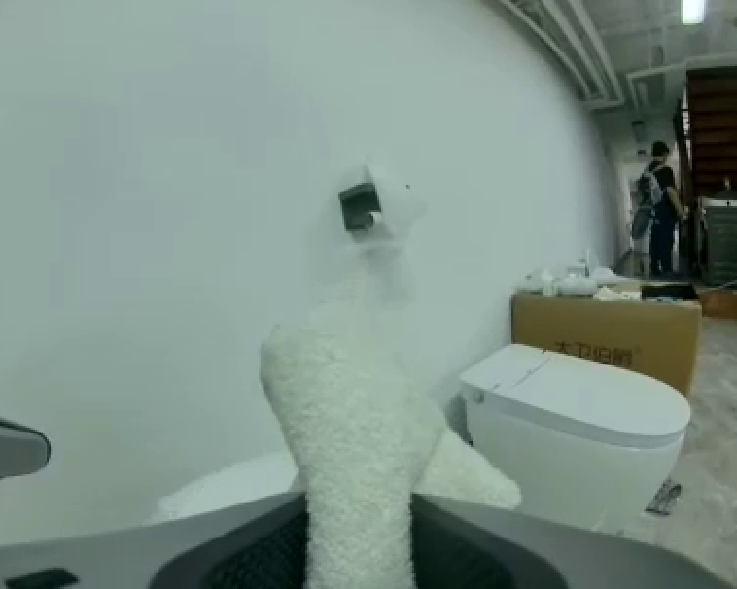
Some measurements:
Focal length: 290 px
(1) Which of the white cloth at pixel column 345, row 461 and the spot at column 603, row 175 is the camera farther from? Answer in JSON.
Solution: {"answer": "spot at column 603, row 175"}
(2) What depth does the camera see the spot at column 158, row 434 at (inches)? Roughly is fine. Answer in JSON.
Solution: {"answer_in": 19}
(3) Compute the depth of the spot at column 222, row 387 in camera coordinates. Answer in inches. Roughly is fine. Answer in JSON.
Solution: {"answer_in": 22}
